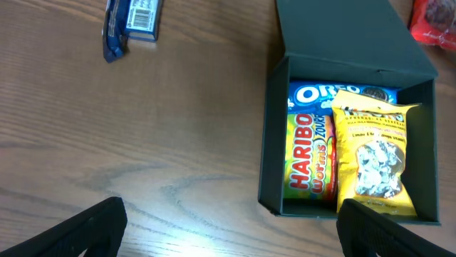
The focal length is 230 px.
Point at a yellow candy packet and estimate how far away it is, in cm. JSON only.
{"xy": [369, 118], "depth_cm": 29.8}
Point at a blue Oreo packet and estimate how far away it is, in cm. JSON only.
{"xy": [311, 93], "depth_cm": 30.1}
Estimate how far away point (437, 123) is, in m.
0.372
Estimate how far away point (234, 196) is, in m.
0.319
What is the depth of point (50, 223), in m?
0.287
